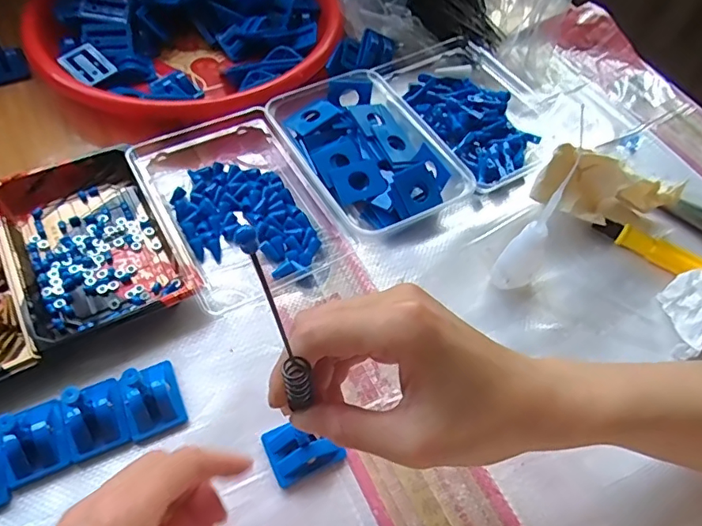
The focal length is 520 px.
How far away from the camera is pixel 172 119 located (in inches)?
17.77

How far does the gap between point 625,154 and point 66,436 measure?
1.647ft

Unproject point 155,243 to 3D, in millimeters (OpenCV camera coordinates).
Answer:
(-151, -15, 401)

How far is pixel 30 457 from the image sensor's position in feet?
0.997

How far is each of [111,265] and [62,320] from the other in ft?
0.168

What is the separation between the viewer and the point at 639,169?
0.479m

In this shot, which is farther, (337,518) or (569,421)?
(337,518)

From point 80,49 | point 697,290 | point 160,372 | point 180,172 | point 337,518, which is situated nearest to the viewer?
point 337,518

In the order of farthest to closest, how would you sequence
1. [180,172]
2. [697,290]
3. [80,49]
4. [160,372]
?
[80,49]
[180,172]
[697,290]
[160,372]

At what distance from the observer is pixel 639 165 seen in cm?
48.1

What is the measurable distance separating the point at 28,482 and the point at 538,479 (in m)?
0.303

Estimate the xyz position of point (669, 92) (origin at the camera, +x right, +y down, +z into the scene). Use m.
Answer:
(0.331, -0.178, 0.541)

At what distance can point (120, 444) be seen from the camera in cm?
31.5

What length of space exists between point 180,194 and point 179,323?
0.116 metres

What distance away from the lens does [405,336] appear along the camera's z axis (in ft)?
0.706

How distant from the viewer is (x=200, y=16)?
0.537 m

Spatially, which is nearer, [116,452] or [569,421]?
[569,421]

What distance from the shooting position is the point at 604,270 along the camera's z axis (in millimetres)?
411

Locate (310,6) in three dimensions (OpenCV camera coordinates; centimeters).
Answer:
(-4.4, -28.0, 56.7)

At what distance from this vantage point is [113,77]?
1.617 ft

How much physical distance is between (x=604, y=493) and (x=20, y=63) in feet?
1.992

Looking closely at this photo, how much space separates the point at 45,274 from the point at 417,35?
15.92 inches

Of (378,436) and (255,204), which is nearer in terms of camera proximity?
(378,436)
